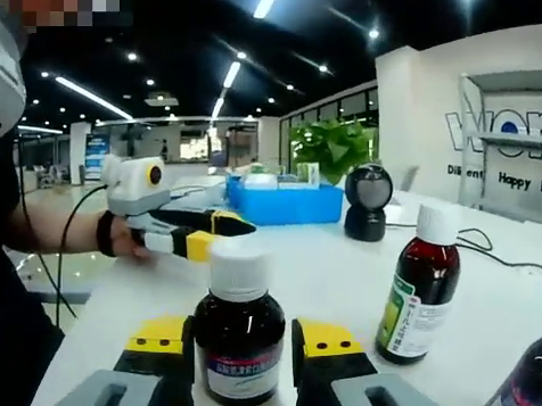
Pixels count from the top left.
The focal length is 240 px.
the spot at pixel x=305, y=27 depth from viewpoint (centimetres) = 262.9
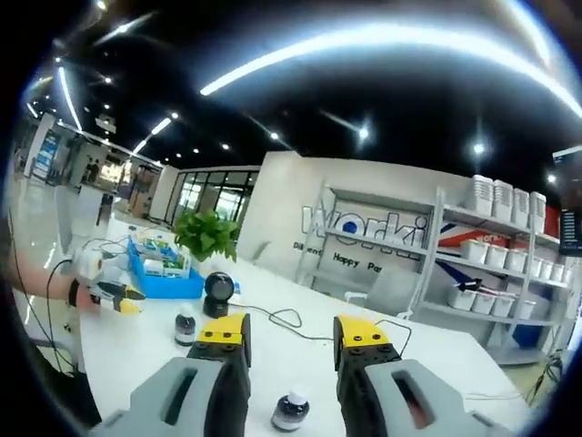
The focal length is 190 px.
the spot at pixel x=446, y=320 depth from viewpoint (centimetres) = 154.3
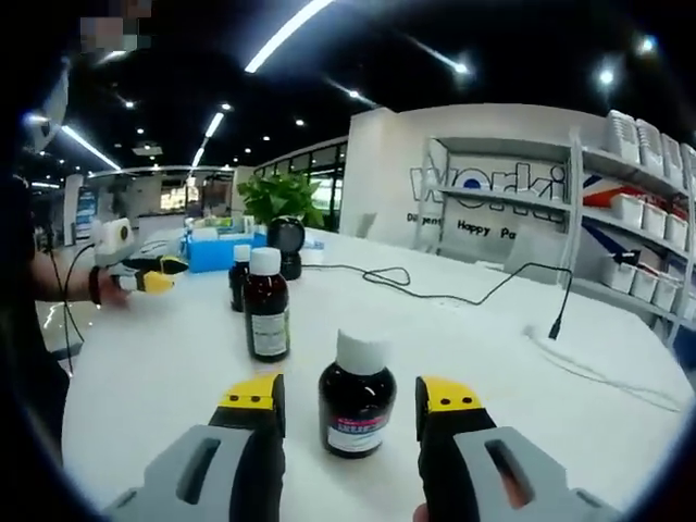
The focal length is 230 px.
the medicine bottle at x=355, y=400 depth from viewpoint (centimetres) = 10.5
